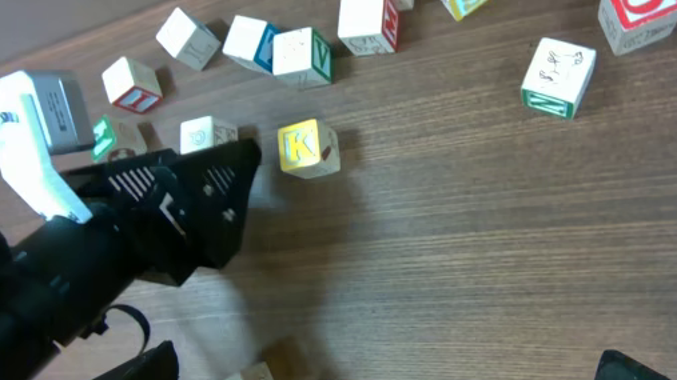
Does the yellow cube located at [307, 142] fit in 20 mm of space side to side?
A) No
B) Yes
A
